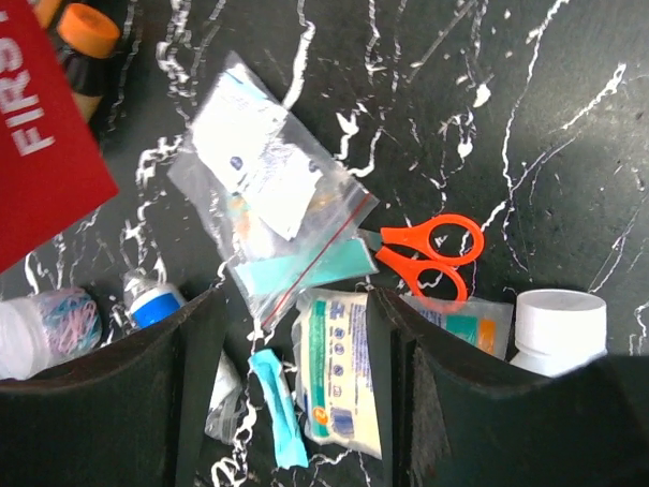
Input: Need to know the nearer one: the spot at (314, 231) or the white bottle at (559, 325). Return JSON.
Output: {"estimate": "white bottle at (559, 325)"}
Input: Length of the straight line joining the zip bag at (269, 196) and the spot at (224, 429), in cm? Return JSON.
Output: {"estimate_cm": 16.5}
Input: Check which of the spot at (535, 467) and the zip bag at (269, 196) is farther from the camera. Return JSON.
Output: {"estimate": "zip bag at (269, 196)"}
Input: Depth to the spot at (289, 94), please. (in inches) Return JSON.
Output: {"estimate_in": 8.6}
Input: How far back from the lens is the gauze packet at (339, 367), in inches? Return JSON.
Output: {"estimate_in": 8.4}
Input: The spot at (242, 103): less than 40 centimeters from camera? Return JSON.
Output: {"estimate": true}
